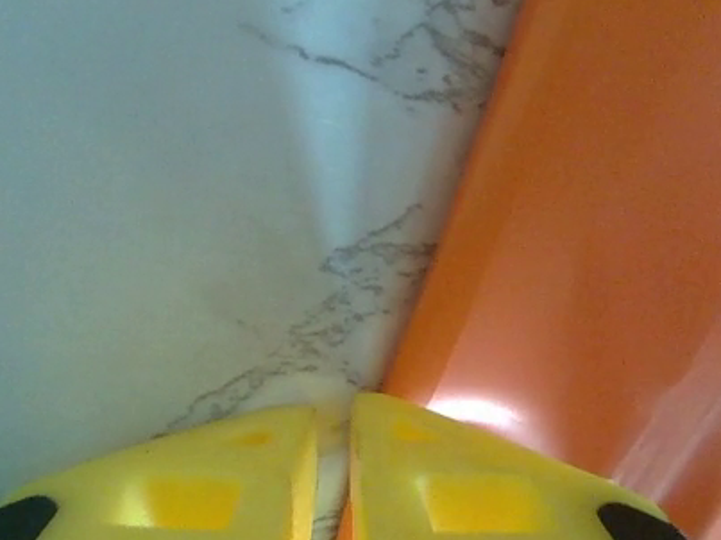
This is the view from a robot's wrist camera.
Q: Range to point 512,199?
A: ~9.0cm
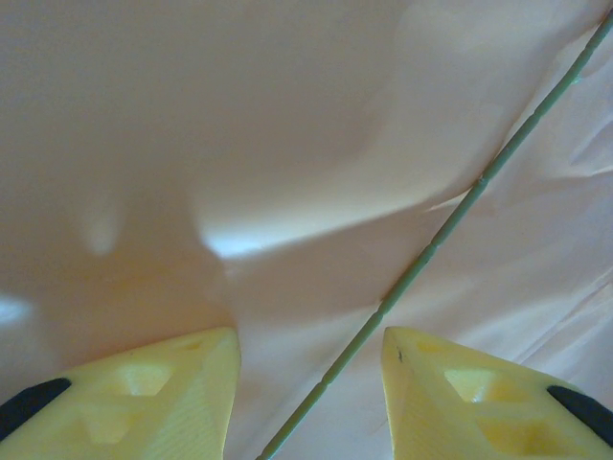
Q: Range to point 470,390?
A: ~7.3cm
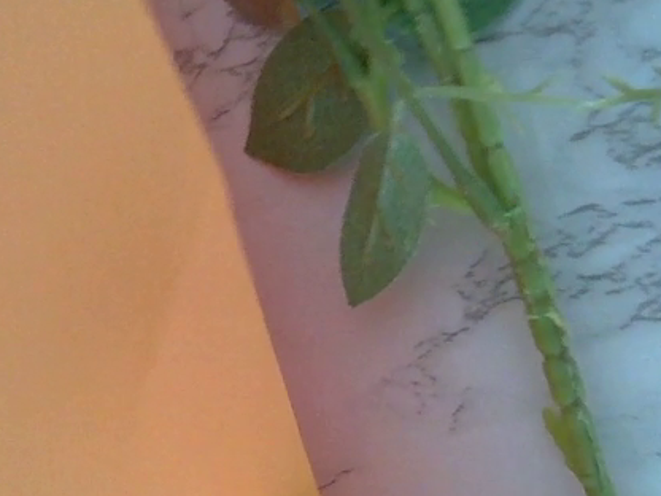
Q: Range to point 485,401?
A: ~12.3cm
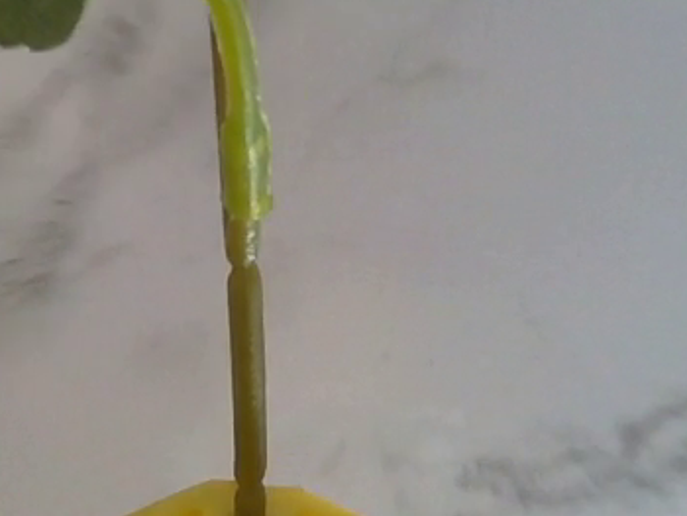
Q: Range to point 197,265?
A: ~13.5cm
